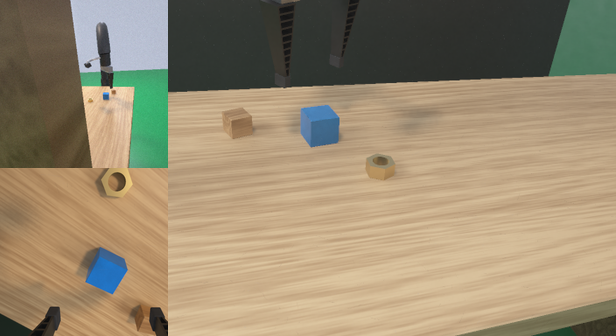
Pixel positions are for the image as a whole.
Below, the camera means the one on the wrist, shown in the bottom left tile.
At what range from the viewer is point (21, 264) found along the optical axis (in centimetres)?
26.6

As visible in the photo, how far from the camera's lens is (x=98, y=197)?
8.73 inches

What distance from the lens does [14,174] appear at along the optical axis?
0.740 feet

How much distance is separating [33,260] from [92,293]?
0.101 metres

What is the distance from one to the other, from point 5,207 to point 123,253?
0.169 meters

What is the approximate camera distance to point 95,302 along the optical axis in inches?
10.79

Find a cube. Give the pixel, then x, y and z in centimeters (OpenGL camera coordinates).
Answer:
[106, 270], at (2.8, -2.3, -21.1)

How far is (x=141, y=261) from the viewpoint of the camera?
0.243 m

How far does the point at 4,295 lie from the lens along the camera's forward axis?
11.32 inches

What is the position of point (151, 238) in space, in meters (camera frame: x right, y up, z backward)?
(0.093, 0.018, -0.231)

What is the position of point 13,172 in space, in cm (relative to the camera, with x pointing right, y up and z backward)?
(-8.5, 9.8, -22.5)

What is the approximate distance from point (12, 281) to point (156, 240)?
221 millimetres

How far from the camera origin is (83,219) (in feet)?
0.767

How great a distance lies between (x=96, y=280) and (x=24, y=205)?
0.135 meters

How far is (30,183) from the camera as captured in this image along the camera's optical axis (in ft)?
0.744

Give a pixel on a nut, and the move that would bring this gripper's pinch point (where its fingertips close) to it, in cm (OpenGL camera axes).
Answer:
[125,177], offset (2.6, 14.9, -1.8)
